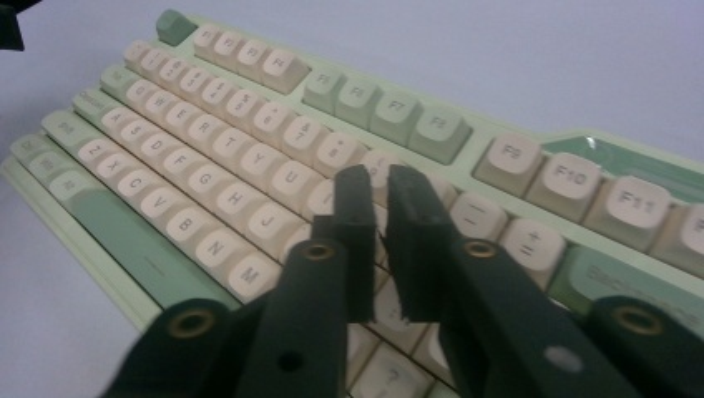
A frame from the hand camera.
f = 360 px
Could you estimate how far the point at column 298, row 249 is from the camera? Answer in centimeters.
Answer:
About 7.6 cm
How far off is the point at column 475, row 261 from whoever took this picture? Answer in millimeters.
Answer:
About 70 mm
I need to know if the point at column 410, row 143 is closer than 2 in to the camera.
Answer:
No
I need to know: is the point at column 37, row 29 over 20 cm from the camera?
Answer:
Yes
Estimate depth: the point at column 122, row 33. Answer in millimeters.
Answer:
About 291 mm
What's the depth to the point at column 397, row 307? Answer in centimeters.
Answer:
About 10.7 cm
